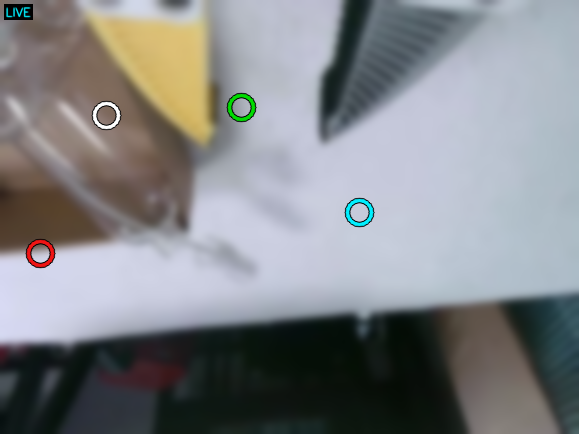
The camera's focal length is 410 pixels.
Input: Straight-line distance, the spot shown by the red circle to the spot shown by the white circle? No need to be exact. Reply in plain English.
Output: The distance from the spot shown by the red circle to the spot shown by the white circle is 16 centimeters.
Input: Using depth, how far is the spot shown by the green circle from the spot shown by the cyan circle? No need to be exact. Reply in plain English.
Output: The distance separating the spot shown by the green circle and the spot shown by the cyan circle is roughly 14 centimeters.
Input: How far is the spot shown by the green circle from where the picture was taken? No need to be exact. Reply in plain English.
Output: The spot shown by the green circle has a depth from the camera of 25 centimeters.
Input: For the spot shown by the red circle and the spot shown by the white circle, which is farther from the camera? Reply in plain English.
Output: Ranking the spot shown by the red circle and the spot shown by the white circle by depth, the farther comes out as the spot shown by the red circle.
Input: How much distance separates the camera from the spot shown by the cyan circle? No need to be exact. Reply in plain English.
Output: The estimated depth of the spot shown by the cyan circle from the camera is 34 centimeters.
